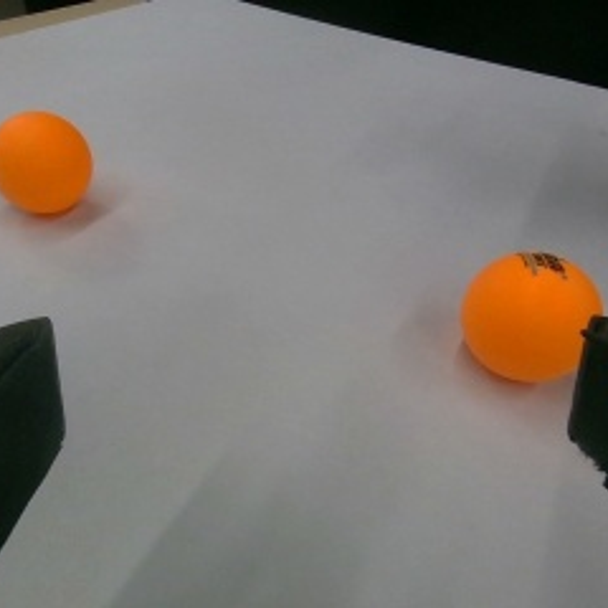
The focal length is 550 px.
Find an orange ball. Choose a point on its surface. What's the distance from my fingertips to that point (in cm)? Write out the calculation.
Where the fingertips would meet: at (305, 340), depth ~ 11.4 cm
Orange ball: at (533, 300), depth ~ 15.5 cm
Forward = object depth - fingertip depth = 15.5 - 11.4 = 4.1 cm
Right of the fingertips ~ 6.8 cm
Down from the fingertips ~ -0.9 cm
Total distance = sqrt(forward**2 + right**2 + down**2) = sqrt(4.1**2 + 6.8**2 + (-0.9)**2) = 8.0 cm
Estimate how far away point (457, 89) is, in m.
0.376
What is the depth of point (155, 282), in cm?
20.5
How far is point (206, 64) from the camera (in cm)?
37.8
